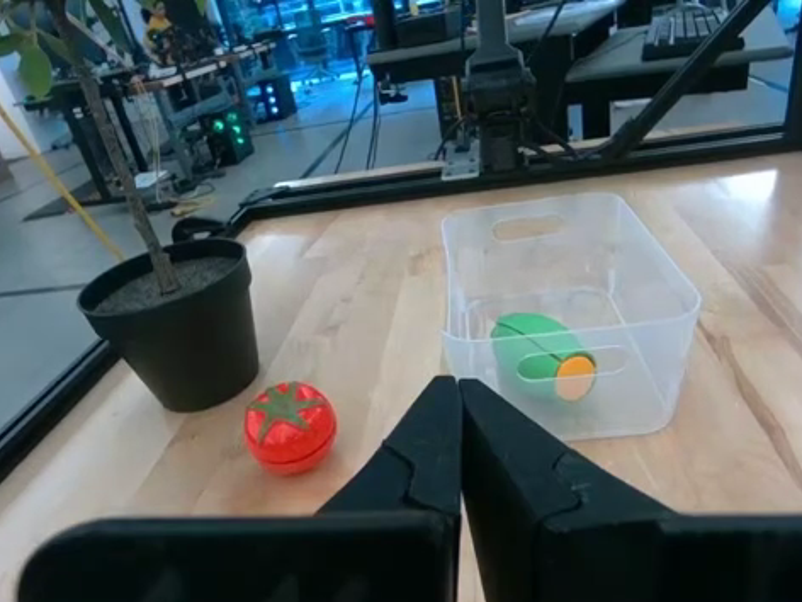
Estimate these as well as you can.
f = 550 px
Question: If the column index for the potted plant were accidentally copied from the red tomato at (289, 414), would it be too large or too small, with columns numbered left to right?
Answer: too large

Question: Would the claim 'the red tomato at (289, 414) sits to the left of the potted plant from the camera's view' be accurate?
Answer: no

